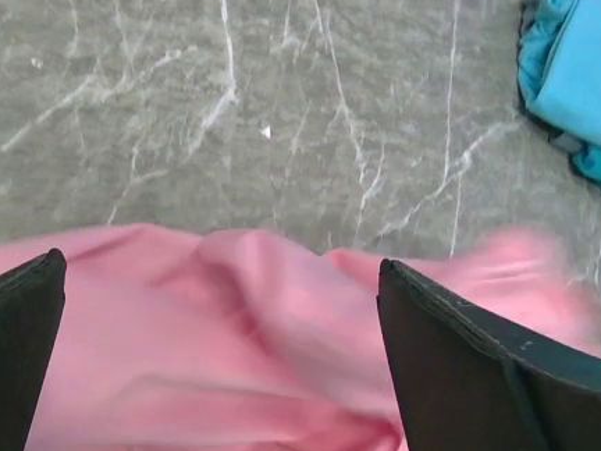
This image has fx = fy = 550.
The left/right displacement of the pink cloth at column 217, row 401 relative to the tool tip is 0.4 in to the left.
In the gripper's forward direction, the gap from the tips to the pink cloth measures 1.5 in.
